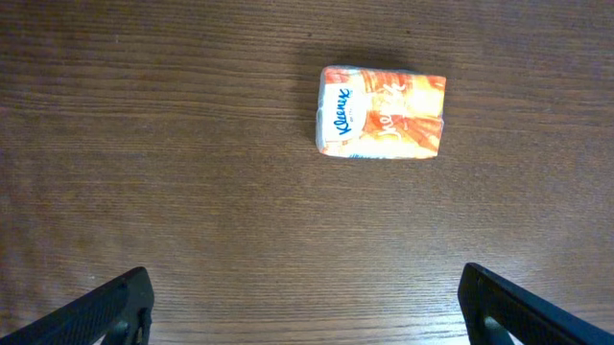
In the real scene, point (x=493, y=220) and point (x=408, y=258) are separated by seven centimetres, point to point.
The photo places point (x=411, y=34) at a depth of twenty-one centimetres.
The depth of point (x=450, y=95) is twenty-two centimetres.
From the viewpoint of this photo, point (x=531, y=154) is twenty-two centimetres away.
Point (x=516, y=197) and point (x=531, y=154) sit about three centimetres from each other.
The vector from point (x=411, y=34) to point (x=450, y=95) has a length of five centimetres.
